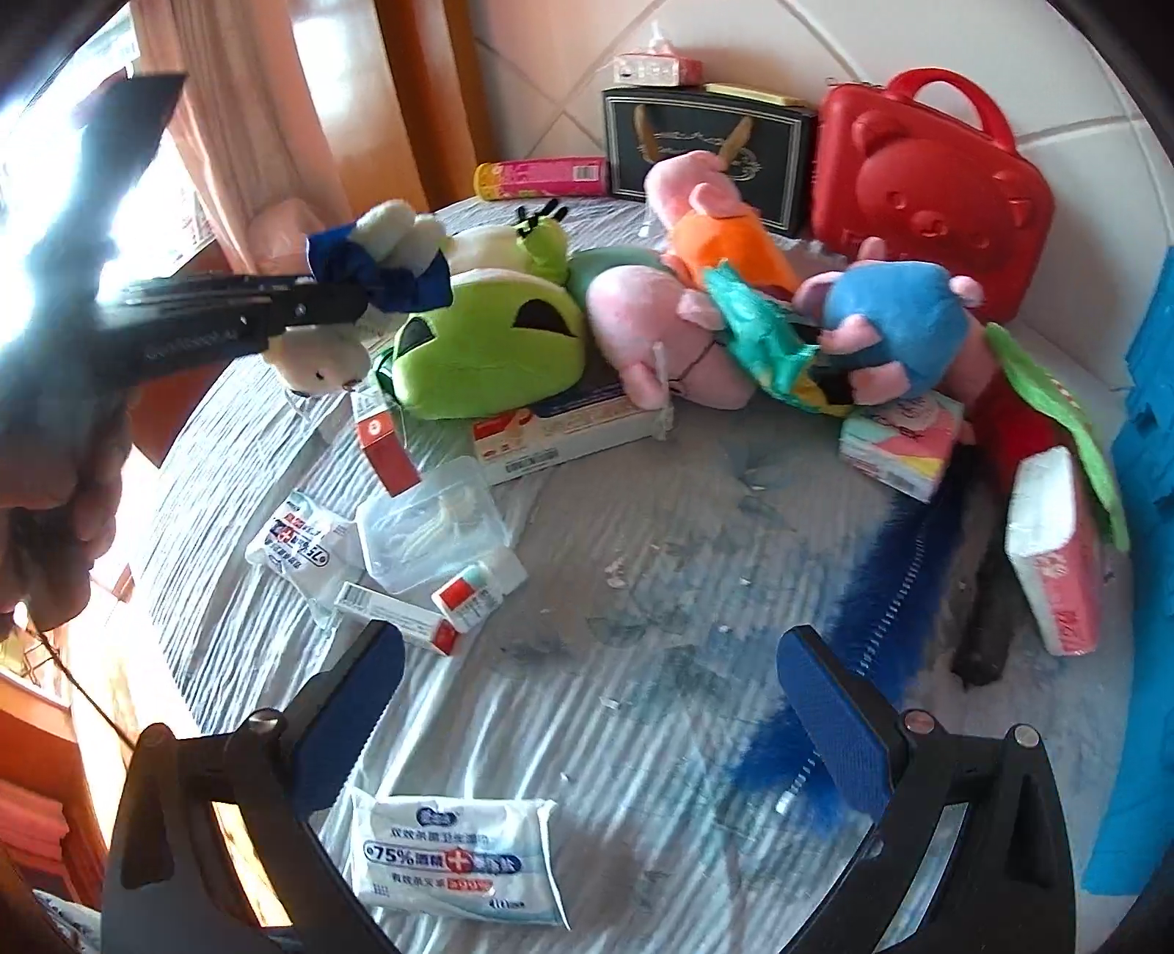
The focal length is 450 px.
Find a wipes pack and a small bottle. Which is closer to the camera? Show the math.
Wipes pack: pixel (456, 859), depth: about 16.2 cm
Small bottle: pixel (470, 595), depth: about 23.2 cm
Depths: 16.2 < 23.2
Closer to the camera: wipes pack
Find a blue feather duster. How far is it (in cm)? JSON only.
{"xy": [874, 610], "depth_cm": 20.4}
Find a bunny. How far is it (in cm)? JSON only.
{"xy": [323, 360], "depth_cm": 18.0}
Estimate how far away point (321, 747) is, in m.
0.066
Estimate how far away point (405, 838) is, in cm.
16.5
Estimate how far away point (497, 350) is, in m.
0.268
